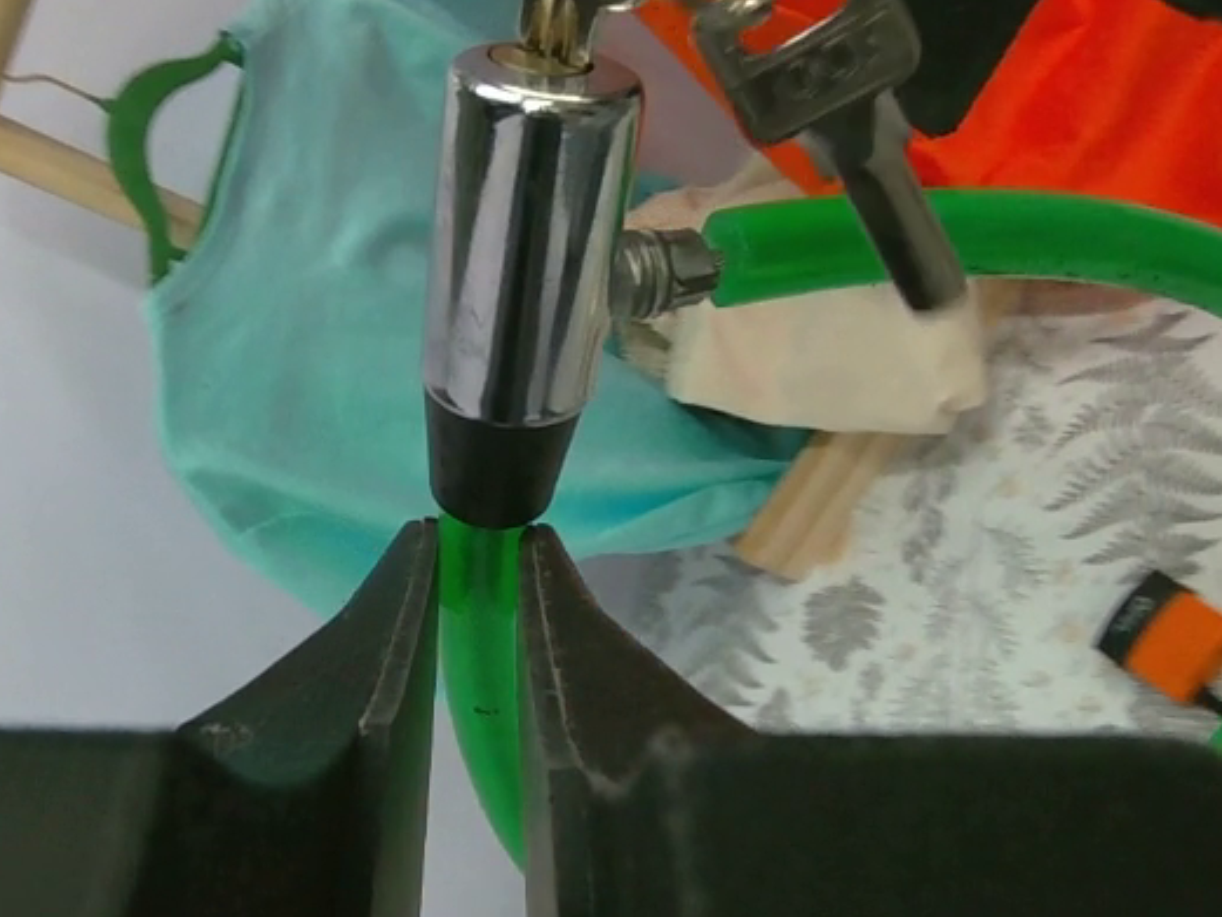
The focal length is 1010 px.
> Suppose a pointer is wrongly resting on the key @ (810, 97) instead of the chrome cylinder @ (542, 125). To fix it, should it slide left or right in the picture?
Left.
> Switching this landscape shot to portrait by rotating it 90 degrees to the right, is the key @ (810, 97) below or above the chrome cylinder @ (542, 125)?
Below.
